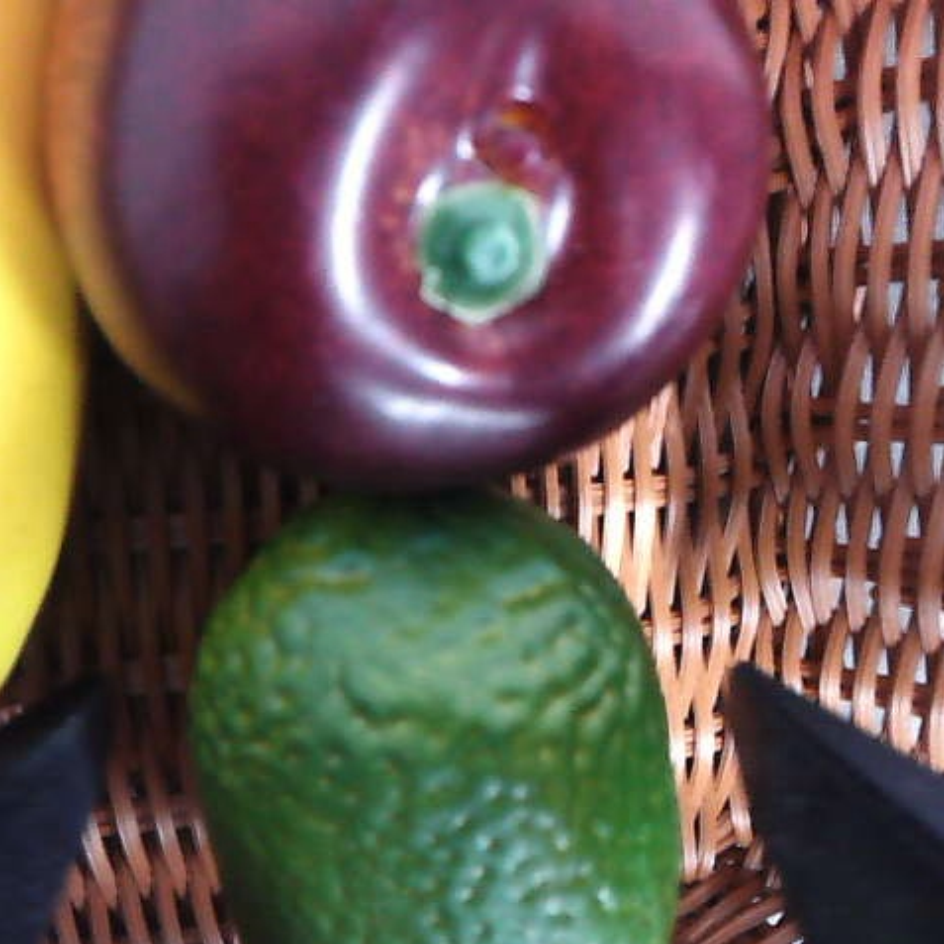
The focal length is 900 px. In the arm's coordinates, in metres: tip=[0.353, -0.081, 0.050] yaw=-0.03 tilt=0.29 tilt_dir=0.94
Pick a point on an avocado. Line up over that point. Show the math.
Avocado: at (440, 733)
Going straight down, the gripper lands at: (429, 691)
Gap right in the image ≈ -0.004 m
Gap up in the image ≈ 0.009 m (measured in the arm's xy plane; from this camera angle, the point appears below the landing spot)
Image right, in the arm's axes = (cos(yaw), sin(yaw)) = (cos(-0.03), sin(-0.03)) = (1.000, -0.030)
Image up, in the arm's axes = (-sin(yaw), cos(yaw)) = (0.030, 1.000)
Move = gap right · image right + gap up · image up = -0.004 · (1.000, -0.030) + 0.009 · (0.030, 1.000) = (-0.004, 0.009) m
Target = tip + move = (0.353, -0.081) + (-0.004, 0.009) = (0.349, -0.072) m
Length of the move = √((-0.004)² + 0.009²) = 0.010 m
Already lined up (within 0.02 m)? 0.010 < 0.02, so yes
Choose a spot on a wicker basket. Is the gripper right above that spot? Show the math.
Wicker basket: at (883, 396)
Going straight down, the gripper lands at: (429, 691)
Gap right in the image ≈ 0.068 m
Gap up in the image ≈ 0.040 m
Image right, in the arm's axes = (cos(yaw), sin(yaw)) = (cos(-0.03), sin(-0.03)) = (1.000, -0.030)
Image up, in the arm's axes = (-sin(yaw), cos(yaw)) = (0.030, 1.000)
Move = gap right · image right + gap up · image up = 0.068 · (1.000, -0.030) + 0.040 · (0.030, 1.000) = (0.069, 0.038) m
Target = tip + move = (0.353, -0.081) + (0.069, 0.038) = (0.422, -0.043) m
Length of the move = √(0.069² + 0.038²) = 0.079 m
Lined up (within 0.02 m)? 0.079 ≥ 0.02, so no
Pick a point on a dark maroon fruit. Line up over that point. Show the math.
Dark maroon fruit: at (428, 220)
Going straight down, the gripper lands at: (429, 691)
Gap right in the image ≈ -0.007 m
Gap up in the image ≈ 0.057 m
Image right, in the arm's axes = (cos(yaw), sin(yaw)) = (cos(-0.03), sin(-0.03)) = (1.000, -0.030)
Image up, in the arm's axes = (-sin(yaw), cos(yaw)) = (0.030, 1.000)
Move = gap right · image right + gap up · image up = -0.007 · (1.000, -0.030) + 0.057 · (0.030, 1.000) = (-0.005, 0.057) m
Target = tip + move = (0.353, -0.081) + (-0.005, 0.057) = (0.348, -0.024) m
Length of the move = √((-0.005)² + 0.057²) = 0.057 m
Already lined up (within 0.02 m)? 0.057 ≥ 0.02, so no
